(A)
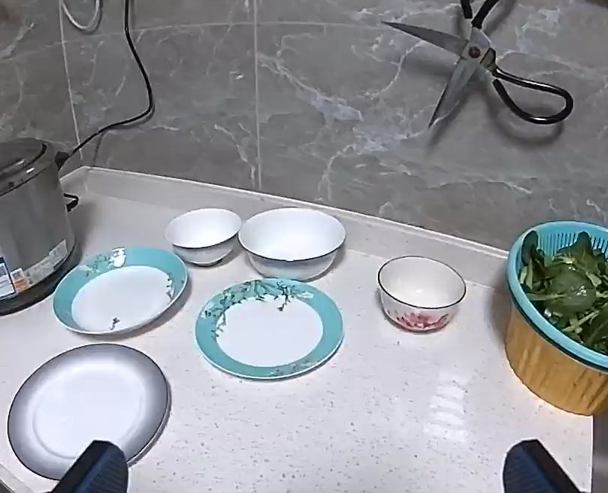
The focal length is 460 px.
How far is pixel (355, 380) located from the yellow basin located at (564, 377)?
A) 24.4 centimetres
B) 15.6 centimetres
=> A
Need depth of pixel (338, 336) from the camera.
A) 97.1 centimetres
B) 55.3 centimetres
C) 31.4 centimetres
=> B
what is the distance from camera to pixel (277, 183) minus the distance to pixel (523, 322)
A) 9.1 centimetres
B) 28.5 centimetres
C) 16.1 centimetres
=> B
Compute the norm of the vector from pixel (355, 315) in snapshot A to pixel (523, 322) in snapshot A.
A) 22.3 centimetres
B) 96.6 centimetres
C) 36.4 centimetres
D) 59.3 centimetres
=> A
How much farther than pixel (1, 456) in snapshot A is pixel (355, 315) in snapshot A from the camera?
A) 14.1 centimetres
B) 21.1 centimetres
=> B
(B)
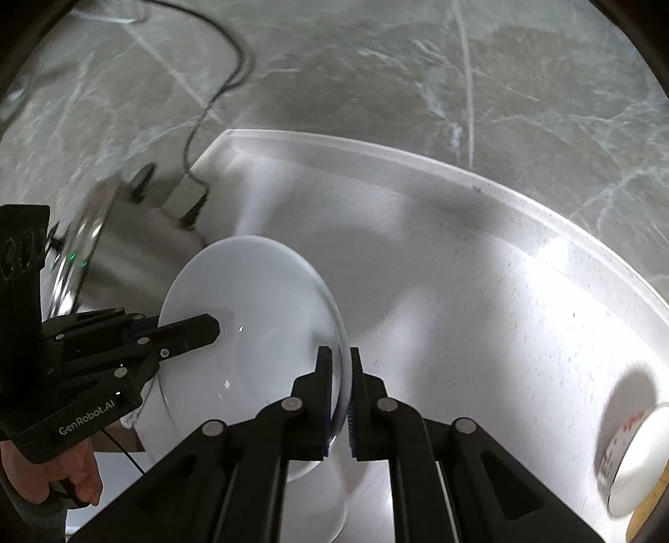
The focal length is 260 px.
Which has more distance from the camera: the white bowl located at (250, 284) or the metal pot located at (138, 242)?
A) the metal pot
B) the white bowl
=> A
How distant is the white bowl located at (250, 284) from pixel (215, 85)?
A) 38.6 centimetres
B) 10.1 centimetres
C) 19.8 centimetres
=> A
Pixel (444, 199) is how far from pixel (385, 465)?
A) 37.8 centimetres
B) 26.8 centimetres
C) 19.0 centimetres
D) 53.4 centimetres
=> B
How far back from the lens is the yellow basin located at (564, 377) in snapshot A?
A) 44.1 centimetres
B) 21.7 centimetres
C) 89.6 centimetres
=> A
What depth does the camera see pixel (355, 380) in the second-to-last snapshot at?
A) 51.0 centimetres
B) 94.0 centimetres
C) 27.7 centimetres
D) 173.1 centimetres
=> A
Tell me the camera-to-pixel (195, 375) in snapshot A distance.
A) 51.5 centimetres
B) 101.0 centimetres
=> A
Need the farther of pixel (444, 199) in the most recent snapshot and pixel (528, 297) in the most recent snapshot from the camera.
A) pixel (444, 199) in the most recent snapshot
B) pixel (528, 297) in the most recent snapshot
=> A
